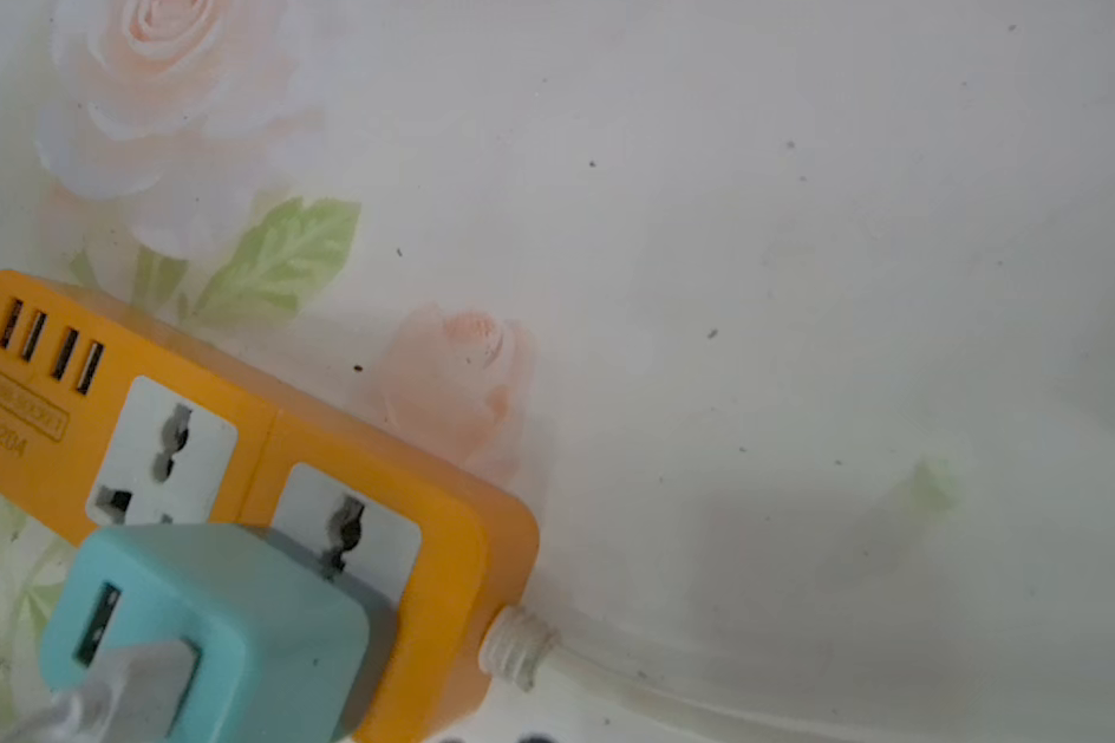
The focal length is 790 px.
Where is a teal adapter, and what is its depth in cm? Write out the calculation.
Pixel: (288, 636)
Edge pixels: (65, 584), (350, 730)
Size in the image = sqrt((350 - 65)^2 + (730 - 584)^2) = 320 px
True size: about 5.5 cm
Depth = focal length * true size / size in the image = 790 * 5.5 / 320 = 13.6 cm
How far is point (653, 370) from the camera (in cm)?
17.9
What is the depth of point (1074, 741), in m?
0.14
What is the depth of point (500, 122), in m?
0.20
